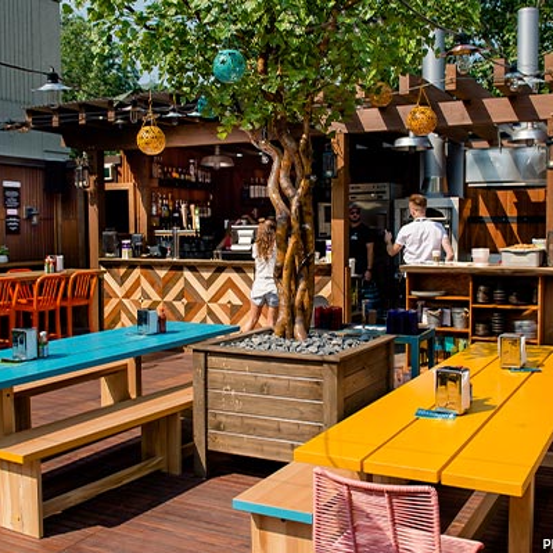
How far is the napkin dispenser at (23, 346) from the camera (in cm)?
463.3
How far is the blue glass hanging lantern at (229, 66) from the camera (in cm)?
409.0
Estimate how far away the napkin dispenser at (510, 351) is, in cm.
410.9
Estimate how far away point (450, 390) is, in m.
3.16
